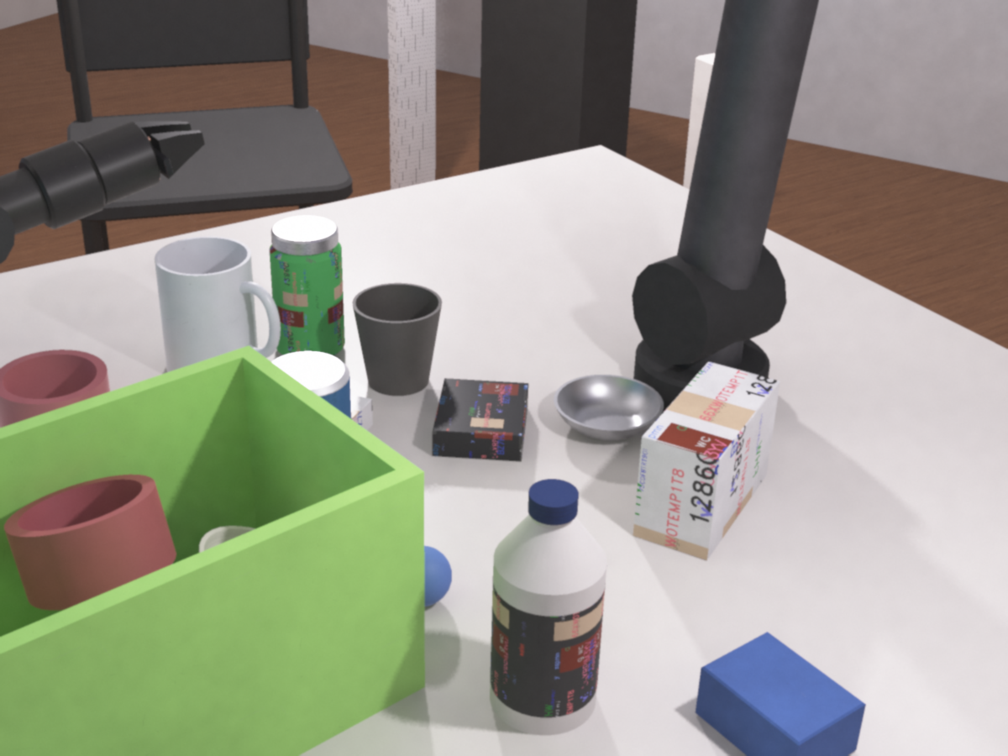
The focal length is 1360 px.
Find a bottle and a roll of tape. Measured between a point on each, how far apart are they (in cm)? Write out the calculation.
Bottle: pixel (547, 616), depth ~ 81.1 cm
Roll of tape: pixel (90, 545), depth ~ 79.3 cm
Gap across the image ~ 27.1 cm
Depth gap = 81.1 - 79.3 = 1.8 cm
Distance = sqrt(gap across the image**2 + depth gap**2) = sqrt(27.1**2 + 1.8**2) = 27.2 cm
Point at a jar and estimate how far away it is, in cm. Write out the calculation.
Location: (307, 285)
Edges: (271, 287), (342, 285)
Span in pixels = sqrt((342 - 271)**2 + (287 - 285)**2) = 71 px
Real span ~ 6.5 cm
Depth = focal length * real span / span in pixels = 1360 * 6.5 / 71 = 124.5 cm
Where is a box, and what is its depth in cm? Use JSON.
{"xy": [705, 459], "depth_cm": 98.1}
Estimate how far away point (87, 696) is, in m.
0.709
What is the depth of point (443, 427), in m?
1.127
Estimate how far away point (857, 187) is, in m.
3.450
